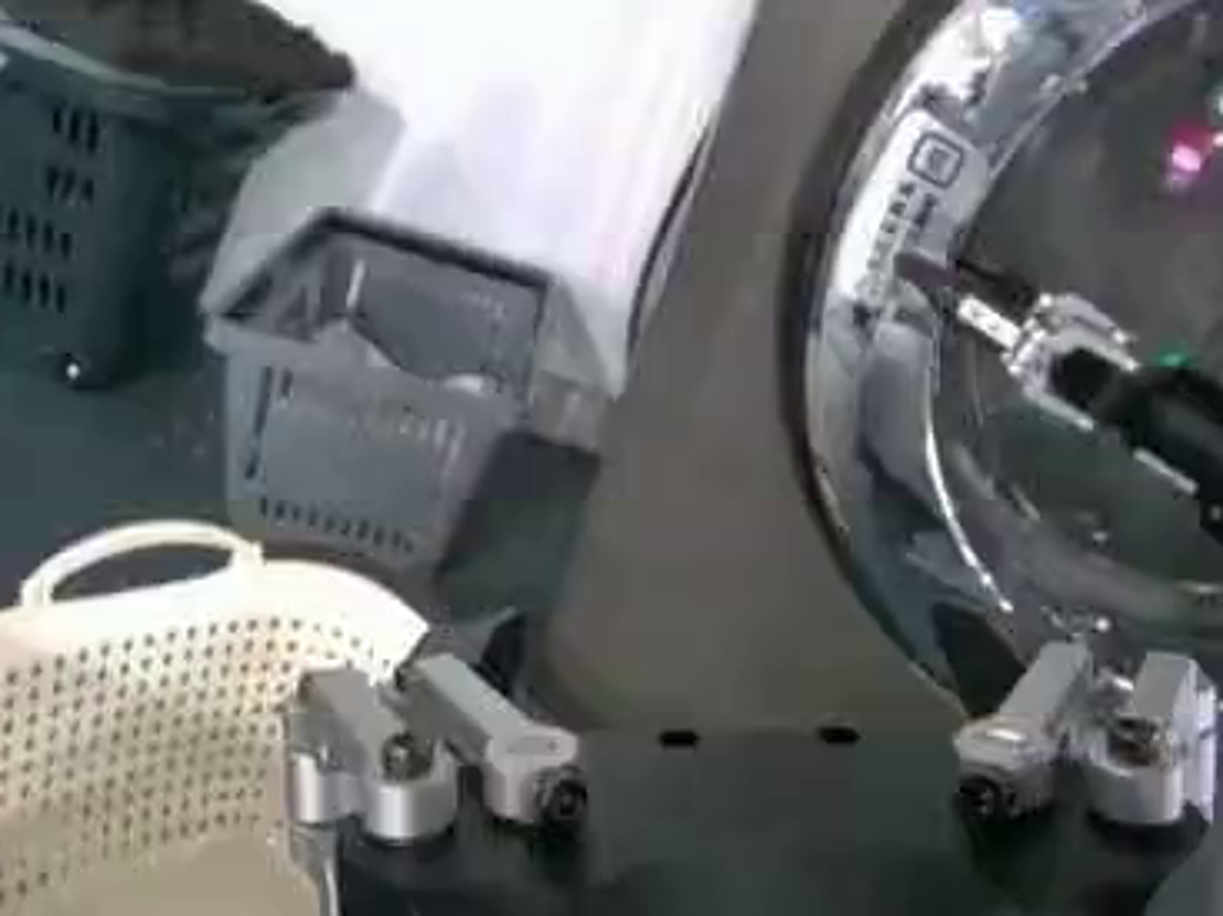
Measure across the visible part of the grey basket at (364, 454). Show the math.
Real size ≈ 24.1 cm
Edges: (221, 351), (506, 434)
Apparent size = √((506 - 221)² + (434 - 351)²) = 297 px
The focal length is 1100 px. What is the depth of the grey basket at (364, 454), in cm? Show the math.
Depth = focal length × real size / apparent size = 1100 × 24.1 / 297 = 89.3 cm
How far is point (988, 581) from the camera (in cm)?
62.1
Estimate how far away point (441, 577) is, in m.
1.059
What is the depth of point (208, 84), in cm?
98.3
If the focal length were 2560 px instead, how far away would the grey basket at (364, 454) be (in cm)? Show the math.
Depth = focal length × real size / apparent size = 2560 × 24.1 / 297 = 207.7 cm
